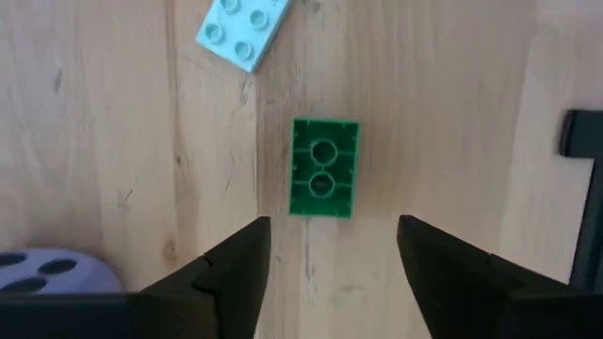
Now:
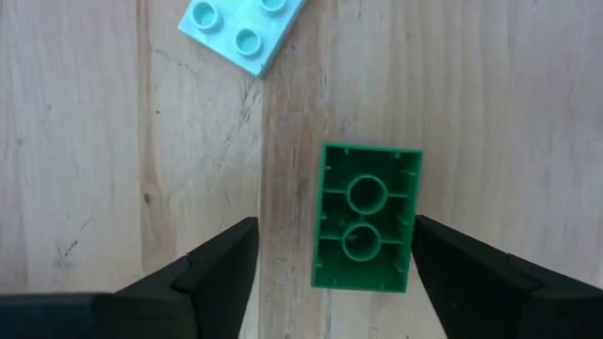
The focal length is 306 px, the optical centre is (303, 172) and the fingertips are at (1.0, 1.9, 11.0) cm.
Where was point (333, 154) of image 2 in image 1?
[299, 126]
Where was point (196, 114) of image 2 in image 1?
[209, 100]
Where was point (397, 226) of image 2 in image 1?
[345, 174]
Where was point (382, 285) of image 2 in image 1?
[337, 212]
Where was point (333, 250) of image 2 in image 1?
[302, 191]
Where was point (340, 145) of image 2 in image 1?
[304, 117]
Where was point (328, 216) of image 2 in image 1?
[298, 167]
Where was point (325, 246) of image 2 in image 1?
[297, 188]
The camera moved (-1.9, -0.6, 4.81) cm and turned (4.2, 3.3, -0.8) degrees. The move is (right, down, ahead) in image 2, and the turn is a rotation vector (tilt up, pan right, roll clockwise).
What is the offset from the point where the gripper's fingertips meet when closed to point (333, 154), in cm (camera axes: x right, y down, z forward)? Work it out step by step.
Match in image 1: (299, 126)
Lens distortion: small
Without the rotation = (299, 126) rotated by (-4.2, -3.3, 0.8) degrees = (282, 148)
Shift in x = 282 − 333 = -51 px
Pixels from centre = 282 − 303 = -21 px
Depth = (focal length × move right − pixels from centre × move ahead) / shift = (306 × (-1.9) − (-21) × 4.81) / (-51) = (-581.4 − (-101.01)) / (-51) = -480.39 / (-51) = 9.4 cm
Right of the camera = (x − centre x) × depth / focal length = (333 − 303) × 9.4 / 306 = 0.9 cm
Down from the camera = (y − centre y) × depth / focal length = (154 − 172) × 9.4 / 306 = -0.6 cm
Offset = (right, down, depth) − fingertips = (0.9, -0.6, 9.4) − (1.0, 1.9, 11.0) = (-0.1, -2.5, -1.6) cm
Between the fingers? no
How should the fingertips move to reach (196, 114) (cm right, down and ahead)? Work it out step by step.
Match in image 1: (209, 100)
Lens distortion: small
Without the rotation = (209, 100) rotated by (-4.2, -3.3, 0.8) degrees = (192, 121)
Shift in y = 121 − 114 = 7 px, too small to triangulate
Estimated depth ≈ 11.4 cm
Right of the camera = (x − centre x) × depth / focal length = (196 − 303) × 11.4 / 306 = -4.0 cm
Down from the camera = (y − centre y) × depth / focal length = (114 − 172) × 11.4 / 306 = -2.2 cm
Offset = (right, down, depth) − fingertips = (-4.0, -2.2, 11.4) − (1.0, 1.9, 11.0) = (-5.0, -4.1, 0.4) cm
Between the fingers? no
